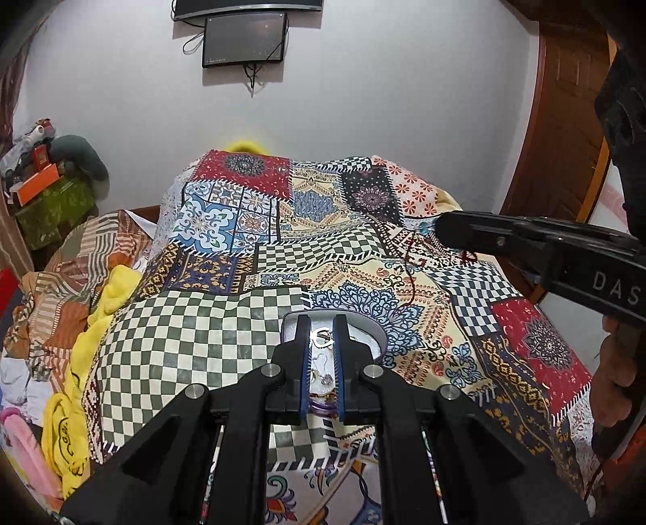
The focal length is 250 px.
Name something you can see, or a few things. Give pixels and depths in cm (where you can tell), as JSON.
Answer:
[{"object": "yellow cloth", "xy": [72, 384]}, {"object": "purple heart-shaped jewelry box", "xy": [374, 337], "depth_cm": 22.7}, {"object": "small silver ring", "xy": [322, 338]}, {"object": "patchwork quilt", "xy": [242, 242], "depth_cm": 42.1}, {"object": "brown door", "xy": [565, 121]}]

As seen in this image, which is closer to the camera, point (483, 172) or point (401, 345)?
point (401, 345)

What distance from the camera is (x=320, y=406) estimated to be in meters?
0.174

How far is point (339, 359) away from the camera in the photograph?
92 mm

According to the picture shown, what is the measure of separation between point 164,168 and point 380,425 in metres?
1.523

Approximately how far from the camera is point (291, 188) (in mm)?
608

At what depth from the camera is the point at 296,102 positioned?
1.100 meters

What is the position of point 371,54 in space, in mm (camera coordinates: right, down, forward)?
(253, -1098, 969)

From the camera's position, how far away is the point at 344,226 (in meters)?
0.481

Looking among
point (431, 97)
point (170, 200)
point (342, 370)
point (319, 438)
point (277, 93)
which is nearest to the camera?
point (342, 370)

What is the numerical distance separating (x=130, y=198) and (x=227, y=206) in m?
1.249

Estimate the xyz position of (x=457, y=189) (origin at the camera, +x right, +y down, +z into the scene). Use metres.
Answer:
(1.036, -0.553, 1.675)

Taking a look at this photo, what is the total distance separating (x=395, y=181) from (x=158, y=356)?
67.8cm

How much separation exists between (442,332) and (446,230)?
16.3 cm

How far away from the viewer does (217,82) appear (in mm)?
924

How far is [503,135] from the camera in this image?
1.397 m

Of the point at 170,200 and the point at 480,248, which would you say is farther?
the point at 170,200

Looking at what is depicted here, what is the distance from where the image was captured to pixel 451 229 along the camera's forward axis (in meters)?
0.113
